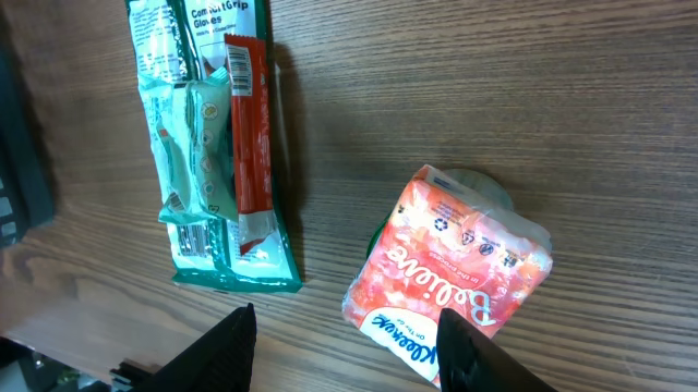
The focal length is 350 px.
If the red bar wrapper were slid right in the camera's view with the gripper held still, would the two get closer?
Answer: Yes.
Is the red bar wrapper's pixel column index in the image lower than the pink Kleenex tissue pack's?
Answer: Yes.
Suppose a cable pulls the pink Kleenex tissue pack and the red bar wrapper toward the lens at the same speed. Does the red bar wrapper arrive first?
Answer: No.
